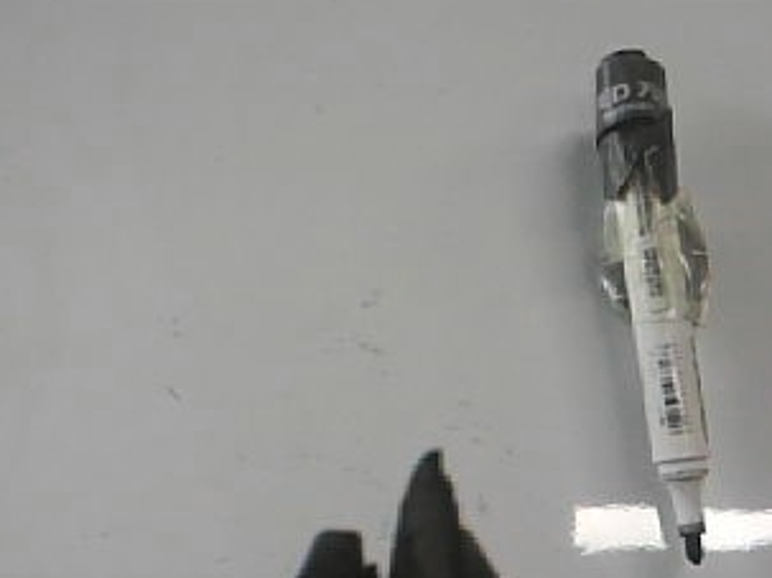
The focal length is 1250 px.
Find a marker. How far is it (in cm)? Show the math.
Pixel: (656, 255)
Endpoints: (646, 54), (662, 481)
Apparent span = √((662 - 646)² + (481 - 54)²) = 427 px
Physical span ≈ 11.4 cm
Depth = focal length × physical span / apparent span = 1250 × 11.4 / 427 = 33.4 cm
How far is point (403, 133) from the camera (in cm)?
36.8
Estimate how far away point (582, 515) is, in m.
0.341
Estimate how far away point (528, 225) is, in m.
0.359
